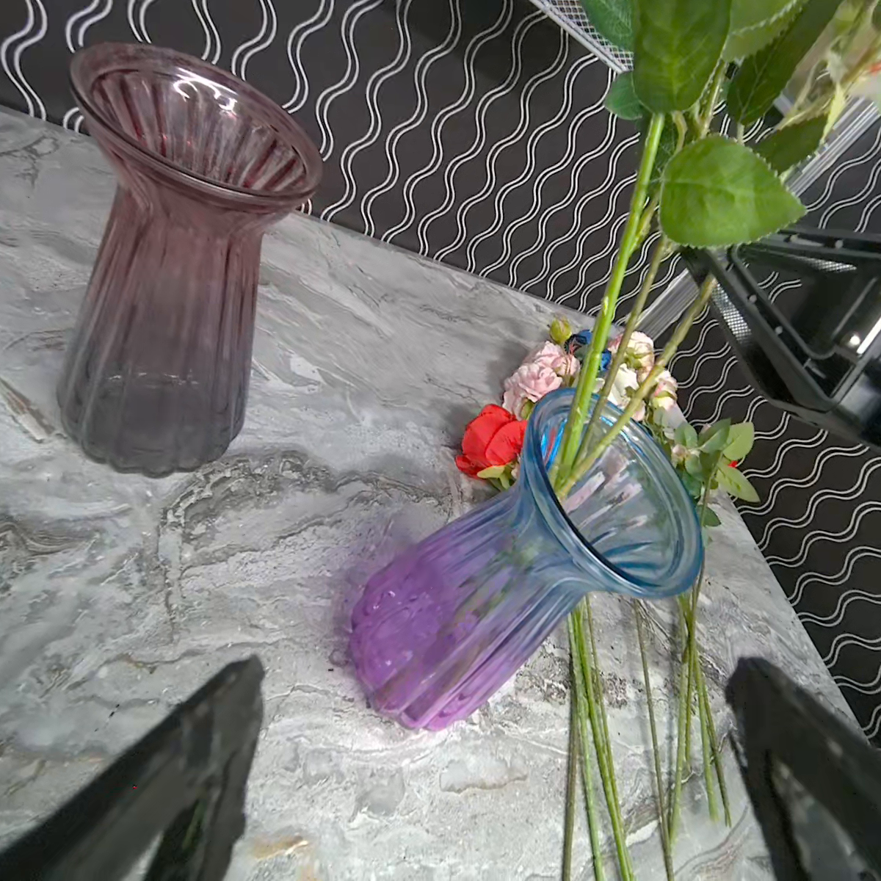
If you stood opposite the camera facing the lens, which side is the maroon vase on, left or right?
Right.

Pushing the maroon vase over toward the red rose at (x=495, y=432): left or right, camera view?
Right.

A helper must lay a rope straight from the camera to one object. Which requires the longest rope, the maroon vase or the red rose at (x=495, y=432)?
The red rose.

If the camera's near clipping plane were pushed steadily outward, which of the red rose at (x=495, y=432) or the maroon vase would get clipped first?
The maroon vase.

